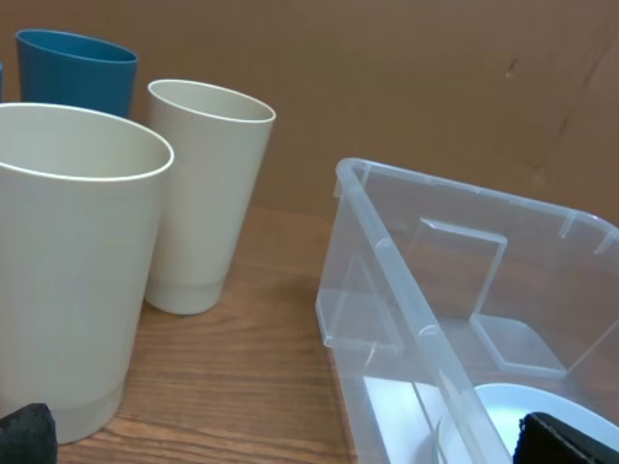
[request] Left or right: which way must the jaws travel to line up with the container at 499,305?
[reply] right
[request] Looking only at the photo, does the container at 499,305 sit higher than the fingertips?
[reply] yes
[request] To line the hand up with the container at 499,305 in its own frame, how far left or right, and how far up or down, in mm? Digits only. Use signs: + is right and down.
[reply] [216, 182]
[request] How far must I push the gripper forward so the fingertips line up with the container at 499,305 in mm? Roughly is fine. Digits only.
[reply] 347
